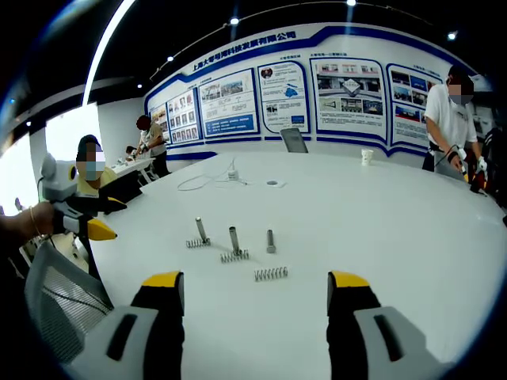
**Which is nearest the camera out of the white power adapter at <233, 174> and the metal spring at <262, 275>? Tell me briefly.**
Looks like the metal spring.

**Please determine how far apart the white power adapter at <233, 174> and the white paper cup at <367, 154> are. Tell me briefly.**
Straight line: 70.0 centimeters.

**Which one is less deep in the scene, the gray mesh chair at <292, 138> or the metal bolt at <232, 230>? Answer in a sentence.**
That would be the metal bolt.

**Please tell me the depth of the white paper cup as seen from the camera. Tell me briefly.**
Around 72.9 centimeters.

